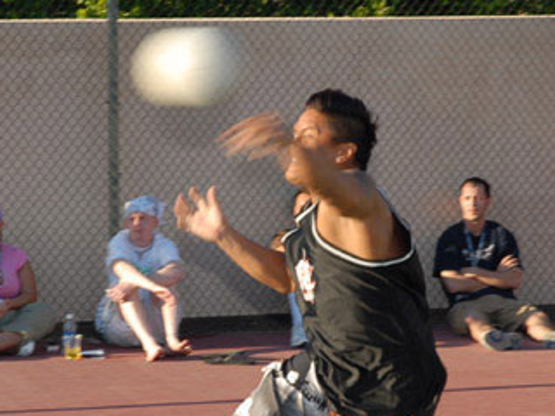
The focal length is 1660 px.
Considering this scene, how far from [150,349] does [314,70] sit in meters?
2.98

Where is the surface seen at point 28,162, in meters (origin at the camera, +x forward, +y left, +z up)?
(13.27, 2.00, 0.37)

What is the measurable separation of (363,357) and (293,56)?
8.31 meters

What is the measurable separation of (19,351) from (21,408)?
7.12ft

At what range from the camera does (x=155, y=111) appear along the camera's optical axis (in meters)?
13.5

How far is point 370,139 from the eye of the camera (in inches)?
222

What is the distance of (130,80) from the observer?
13.4 m

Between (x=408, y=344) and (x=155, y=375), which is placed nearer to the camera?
(x=408, y=344)

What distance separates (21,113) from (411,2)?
4696 mm

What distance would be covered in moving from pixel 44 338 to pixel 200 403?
9.75 feet

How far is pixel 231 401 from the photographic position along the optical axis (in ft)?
34.6

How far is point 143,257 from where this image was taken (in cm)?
1264

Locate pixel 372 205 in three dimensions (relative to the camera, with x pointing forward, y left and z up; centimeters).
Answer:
(535, -30, 1)

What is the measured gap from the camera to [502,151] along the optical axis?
46.7ft

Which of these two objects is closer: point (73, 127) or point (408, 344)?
point (408, 344)

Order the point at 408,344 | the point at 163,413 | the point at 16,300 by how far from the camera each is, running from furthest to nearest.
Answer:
the point at 16,300
the point at 163,413
the point at 408,344

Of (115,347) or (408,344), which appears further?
(115,347)

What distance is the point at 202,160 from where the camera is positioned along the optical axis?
1361 centimetres

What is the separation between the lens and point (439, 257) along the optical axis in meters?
13.3

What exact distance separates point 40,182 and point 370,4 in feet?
15.5

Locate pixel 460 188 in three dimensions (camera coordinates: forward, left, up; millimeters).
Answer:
(14053, -1544, 167)

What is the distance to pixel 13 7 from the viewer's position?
19860 mm

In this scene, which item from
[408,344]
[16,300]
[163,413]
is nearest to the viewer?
[408,344]
